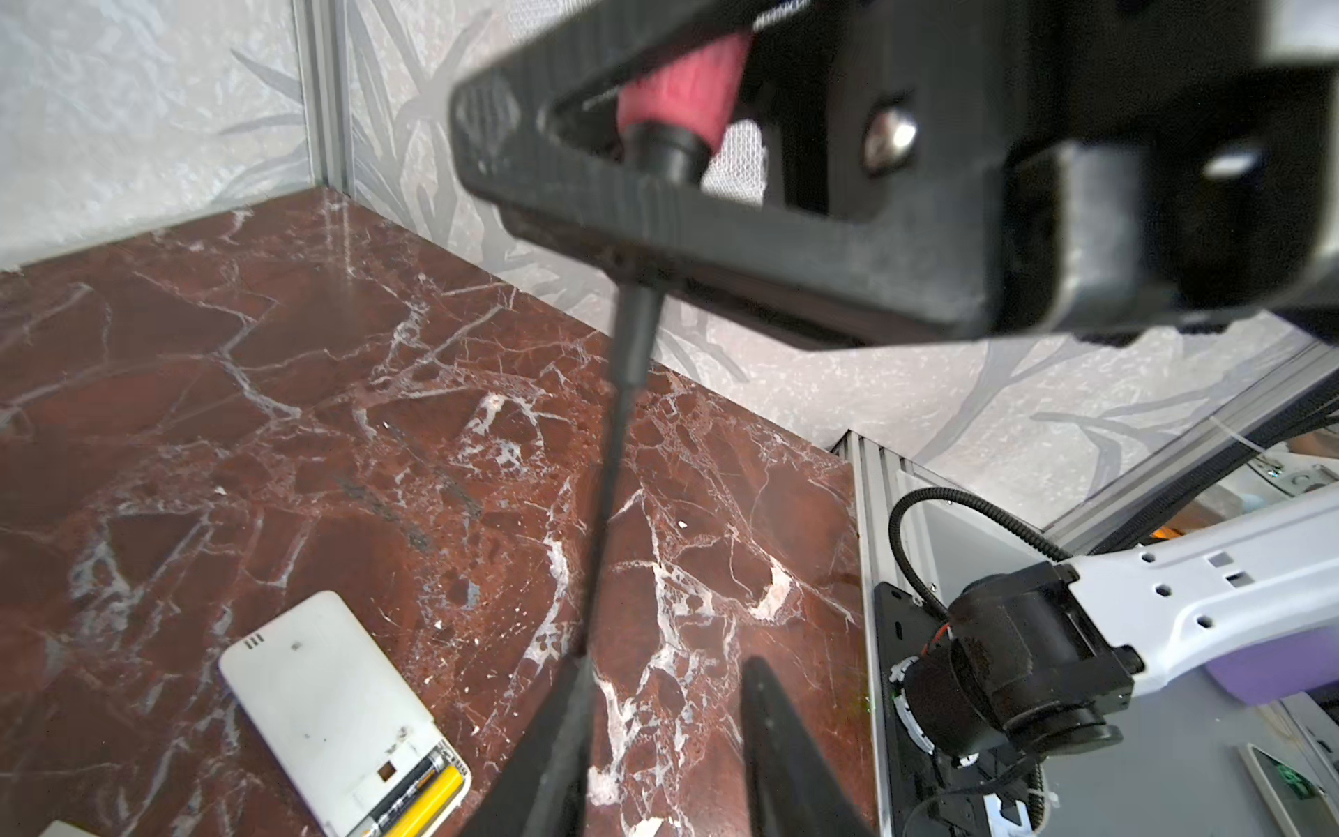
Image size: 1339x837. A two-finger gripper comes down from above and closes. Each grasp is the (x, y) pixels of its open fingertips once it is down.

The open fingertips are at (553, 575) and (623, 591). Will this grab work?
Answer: Yes

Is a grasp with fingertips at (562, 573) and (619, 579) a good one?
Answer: Yes

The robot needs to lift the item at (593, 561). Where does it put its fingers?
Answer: [[567, 575], [611, 588]]

